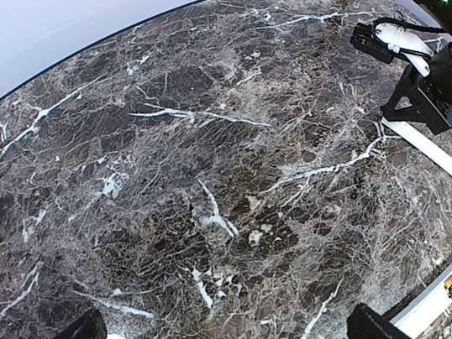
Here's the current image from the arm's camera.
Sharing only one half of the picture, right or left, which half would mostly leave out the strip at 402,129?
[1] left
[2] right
[1]
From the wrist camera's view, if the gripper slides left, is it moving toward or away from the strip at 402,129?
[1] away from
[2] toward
[1]
